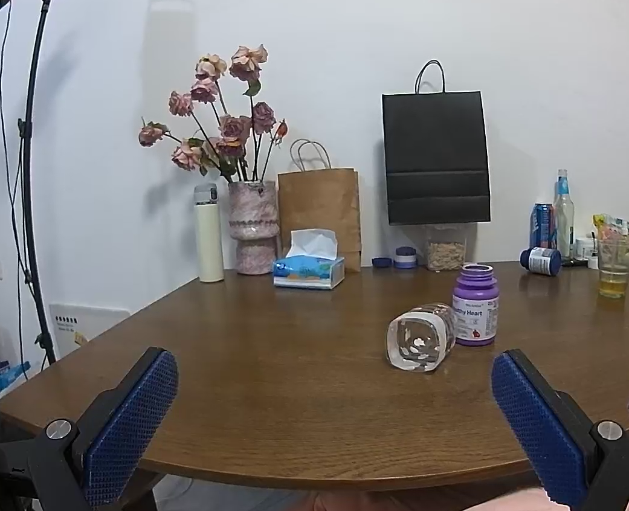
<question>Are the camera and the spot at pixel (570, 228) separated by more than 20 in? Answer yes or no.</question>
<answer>yes</answer>
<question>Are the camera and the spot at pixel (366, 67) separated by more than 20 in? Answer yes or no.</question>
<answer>yes</answer>
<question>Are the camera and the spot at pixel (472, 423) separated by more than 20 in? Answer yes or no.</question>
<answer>no</answer>
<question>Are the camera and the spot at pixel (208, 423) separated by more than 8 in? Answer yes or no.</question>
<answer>yes</answer>
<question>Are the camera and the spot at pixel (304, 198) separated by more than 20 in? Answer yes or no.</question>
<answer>yes</answer>
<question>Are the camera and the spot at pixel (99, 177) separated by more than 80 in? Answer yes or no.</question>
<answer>no</answer>
